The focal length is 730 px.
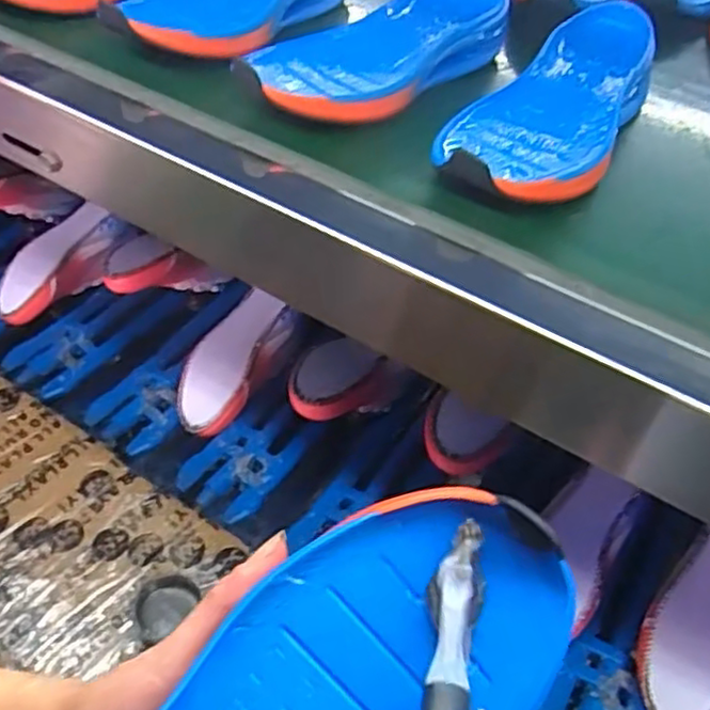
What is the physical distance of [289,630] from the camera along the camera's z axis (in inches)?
10.68

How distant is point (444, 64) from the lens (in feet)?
1.764

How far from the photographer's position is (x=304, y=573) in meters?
0.274

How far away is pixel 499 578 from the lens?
0.257 metres

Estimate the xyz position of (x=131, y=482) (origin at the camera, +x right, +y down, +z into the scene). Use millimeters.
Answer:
(-224, 127, 732)

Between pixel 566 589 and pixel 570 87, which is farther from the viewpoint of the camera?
pixel 570 87

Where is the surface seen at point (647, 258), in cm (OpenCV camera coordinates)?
(17.8, -5.9, 44.6)

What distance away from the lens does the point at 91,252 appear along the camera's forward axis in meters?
0.919

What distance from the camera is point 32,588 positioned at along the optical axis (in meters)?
0.657

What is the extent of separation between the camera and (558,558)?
0.247 meters

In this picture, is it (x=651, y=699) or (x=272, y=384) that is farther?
(x=272, y=384)

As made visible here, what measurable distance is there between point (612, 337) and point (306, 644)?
0.223 m

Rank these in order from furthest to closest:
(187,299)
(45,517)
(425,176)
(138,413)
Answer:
1. (187,299)
2. (138,413)
3. (45,517)
4. (425,176)

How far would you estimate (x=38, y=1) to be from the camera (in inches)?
22.58

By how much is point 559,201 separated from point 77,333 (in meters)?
0.649

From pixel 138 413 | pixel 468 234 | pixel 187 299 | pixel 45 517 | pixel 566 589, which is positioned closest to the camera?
pixel 566 589

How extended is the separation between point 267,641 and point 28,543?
0.504 metres

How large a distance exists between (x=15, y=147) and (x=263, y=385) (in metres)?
0.386

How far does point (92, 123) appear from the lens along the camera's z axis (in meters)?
0.496

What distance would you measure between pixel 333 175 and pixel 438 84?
139 mm

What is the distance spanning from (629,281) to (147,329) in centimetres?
65.2

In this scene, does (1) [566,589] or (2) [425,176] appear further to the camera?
(2) [425,176]

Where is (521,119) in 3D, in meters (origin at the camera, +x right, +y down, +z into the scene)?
(0.110, -0.156, 0.483)
